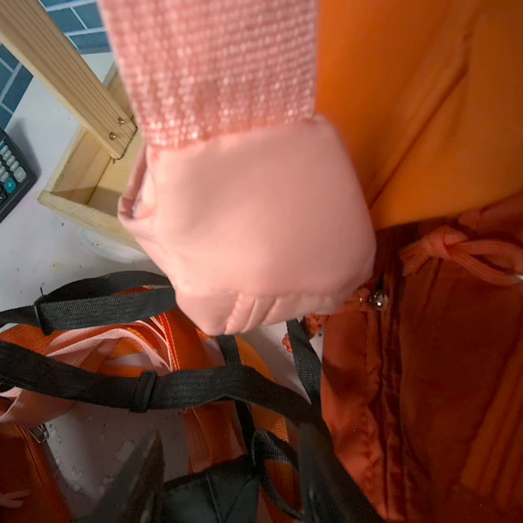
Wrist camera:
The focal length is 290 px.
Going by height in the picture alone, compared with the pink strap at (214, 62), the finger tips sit lower.
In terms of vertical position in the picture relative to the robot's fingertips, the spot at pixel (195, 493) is further down.
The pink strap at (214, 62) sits 95 millimeters from the gripper's fingertips.
